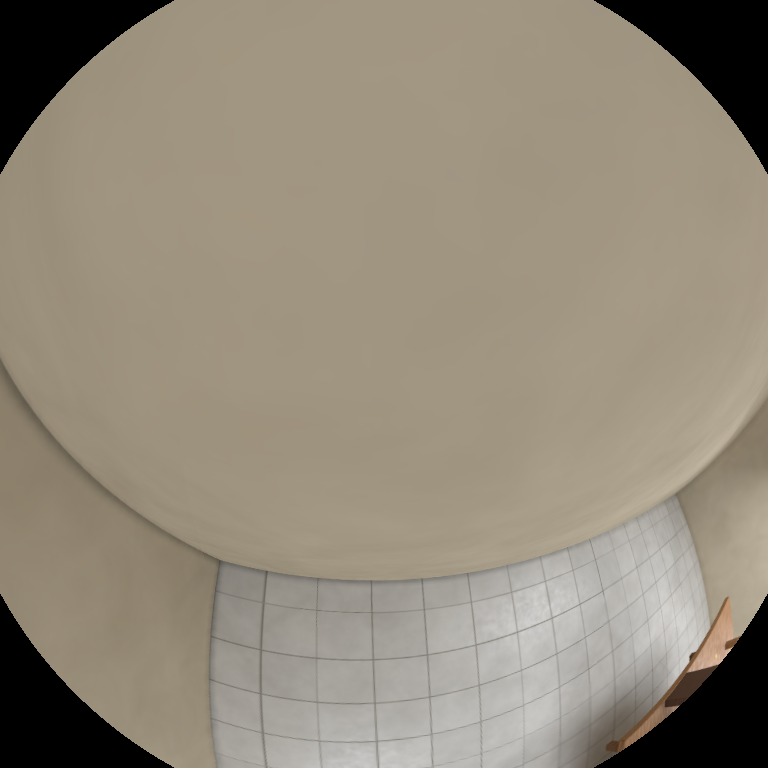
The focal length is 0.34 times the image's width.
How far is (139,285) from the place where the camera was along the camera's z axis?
0.099m

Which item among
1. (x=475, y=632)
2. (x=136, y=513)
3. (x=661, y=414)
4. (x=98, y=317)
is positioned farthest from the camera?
(x=475, y=632)

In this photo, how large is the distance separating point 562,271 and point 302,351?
14.9 cm

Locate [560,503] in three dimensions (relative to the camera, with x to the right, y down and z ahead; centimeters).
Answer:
(33.9, 22.9, 39.0)

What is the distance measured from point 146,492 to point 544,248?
67.2 cm

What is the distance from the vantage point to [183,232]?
0.086 m

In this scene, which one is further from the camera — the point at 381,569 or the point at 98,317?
the point at 381,569

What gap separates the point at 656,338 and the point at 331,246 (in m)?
0.254

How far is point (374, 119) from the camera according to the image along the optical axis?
6.4 cm

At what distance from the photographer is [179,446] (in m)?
0.212

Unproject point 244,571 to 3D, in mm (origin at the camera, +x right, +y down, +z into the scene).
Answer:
(-795, 1068, 1087)

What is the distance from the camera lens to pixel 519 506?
0.356 meters

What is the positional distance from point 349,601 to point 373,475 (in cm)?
140.9

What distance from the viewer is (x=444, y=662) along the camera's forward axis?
84.3cm

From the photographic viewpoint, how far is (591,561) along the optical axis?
50.82 inches

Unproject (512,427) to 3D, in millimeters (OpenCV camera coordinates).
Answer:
(106, 36, 198)

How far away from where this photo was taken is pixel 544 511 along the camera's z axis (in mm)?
410

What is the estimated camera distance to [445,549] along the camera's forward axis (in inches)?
21.80

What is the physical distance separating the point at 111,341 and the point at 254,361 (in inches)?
5.19

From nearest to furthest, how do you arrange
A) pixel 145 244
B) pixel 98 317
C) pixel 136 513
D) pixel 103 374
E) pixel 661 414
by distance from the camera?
pixel 145 244 < pixel 98 317 < pixel 103 374 < pixel 661 414 < pixel 136 513

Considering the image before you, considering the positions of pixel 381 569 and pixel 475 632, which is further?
pixel 475 632

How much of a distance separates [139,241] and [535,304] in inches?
8.63

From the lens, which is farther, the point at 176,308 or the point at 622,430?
the point at 622,430
